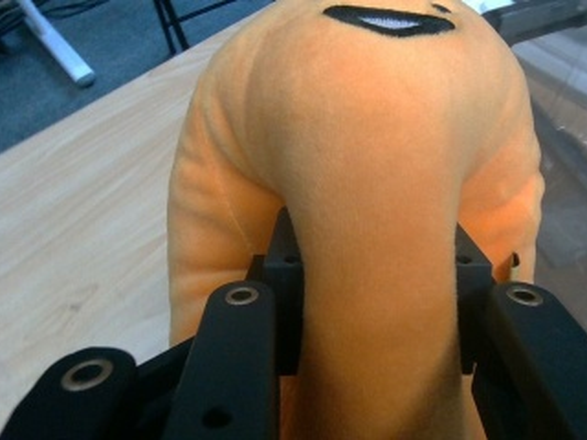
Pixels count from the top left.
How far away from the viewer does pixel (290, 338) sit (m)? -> 0.086 m
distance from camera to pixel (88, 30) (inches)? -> 65.2 in
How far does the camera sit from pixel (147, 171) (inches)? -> 15.0 in
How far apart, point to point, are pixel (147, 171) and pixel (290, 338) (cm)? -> 33.2 cm
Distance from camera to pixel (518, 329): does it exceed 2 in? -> yes
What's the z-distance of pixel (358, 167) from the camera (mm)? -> 78 mm
